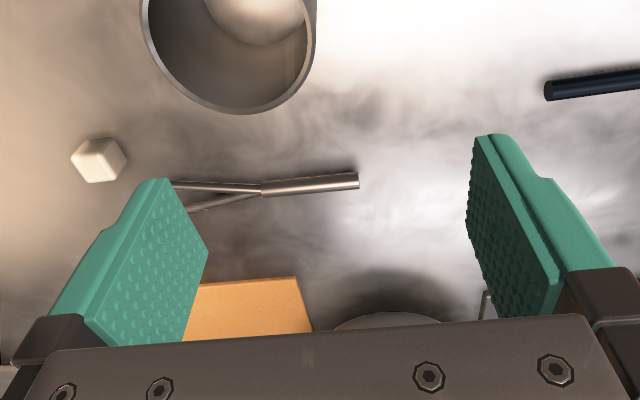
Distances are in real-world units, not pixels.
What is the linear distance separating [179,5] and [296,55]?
7.1 centimetres

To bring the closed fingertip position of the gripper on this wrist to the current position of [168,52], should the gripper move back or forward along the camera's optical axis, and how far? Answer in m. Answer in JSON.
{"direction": "forward", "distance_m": 0.073}

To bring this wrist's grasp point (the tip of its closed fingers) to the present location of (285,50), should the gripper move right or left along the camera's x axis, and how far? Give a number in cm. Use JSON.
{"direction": "left", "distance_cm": 2.4}

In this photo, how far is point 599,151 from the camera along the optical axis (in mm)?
338

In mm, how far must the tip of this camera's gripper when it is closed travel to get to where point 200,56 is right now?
151

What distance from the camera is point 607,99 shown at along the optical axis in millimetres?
306

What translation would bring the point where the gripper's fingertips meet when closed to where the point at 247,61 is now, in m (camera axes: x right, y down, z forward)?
(-0.049, -0.092, 0.126)

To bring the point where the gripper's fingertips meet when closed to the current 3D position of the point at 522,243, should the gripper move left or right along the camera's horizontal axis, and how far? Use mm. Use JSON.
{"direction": "right", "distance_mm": 43}

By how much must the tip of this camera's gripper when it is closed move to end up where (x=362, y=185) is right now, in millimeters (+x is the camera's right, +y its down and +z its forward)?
(39, -14, 239)

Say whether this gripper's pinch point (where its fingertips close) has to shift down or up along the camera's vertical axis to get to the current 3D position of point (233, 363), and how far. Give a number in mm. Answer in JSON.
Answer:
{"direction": "down", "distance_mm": 27}

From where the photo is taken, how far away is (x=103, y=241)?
0.105m

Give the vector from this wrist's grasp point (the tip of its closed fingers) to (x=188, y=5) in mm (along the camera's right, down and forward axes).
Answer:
(-80, -118, 102)

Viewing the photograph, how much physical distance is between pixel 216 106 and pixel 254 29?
91mm

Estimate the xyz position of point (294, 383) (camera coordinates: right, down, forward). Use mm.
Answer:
(-4, 29, 61)

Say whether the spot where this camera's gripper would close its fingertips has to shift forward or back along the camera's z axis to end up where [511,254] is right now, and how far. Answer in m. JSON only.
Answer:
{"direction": "back", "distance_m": 0.038}

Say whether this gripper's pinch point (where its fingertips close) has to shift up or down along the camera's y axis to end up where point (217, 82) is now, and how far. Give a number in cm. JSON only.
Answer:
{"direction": "up", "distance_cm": 6.9}

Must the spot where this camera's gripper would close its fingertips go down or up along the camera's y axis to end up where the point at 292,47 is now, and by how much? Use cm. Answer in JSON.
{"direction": "up", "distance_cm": 9.9}

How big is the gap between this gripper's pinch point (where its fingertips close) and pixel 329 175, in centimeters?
22.2

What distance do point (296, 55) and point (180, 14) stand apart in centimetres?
6.9

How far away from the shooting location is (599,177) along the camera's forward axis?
35.7cm
